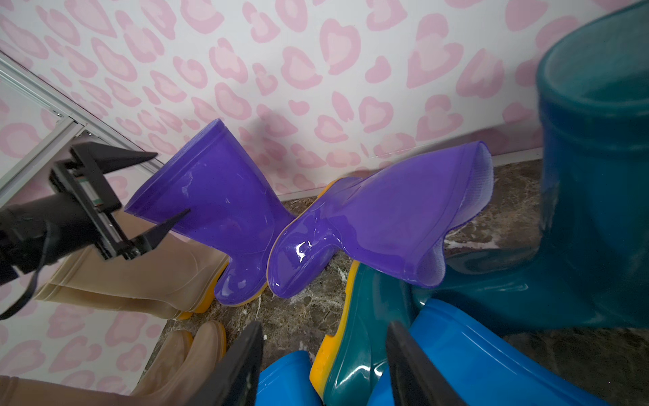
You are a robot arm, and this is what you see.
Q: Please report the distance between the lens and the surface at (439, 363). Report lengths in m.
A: around 0.197 m
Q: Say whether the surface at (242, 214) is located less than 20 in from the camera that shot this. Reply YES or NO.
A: YES
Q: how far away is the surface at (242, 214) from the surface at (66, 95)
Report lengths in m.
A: around 0.545 m
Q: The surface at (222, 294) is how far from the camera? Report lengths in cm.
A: around 47.2 cm
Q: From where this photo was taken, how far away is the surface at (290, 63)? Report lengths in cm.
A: around 34.2 cm
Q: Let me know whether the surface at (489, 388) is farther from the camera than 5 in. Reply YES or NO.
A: YES
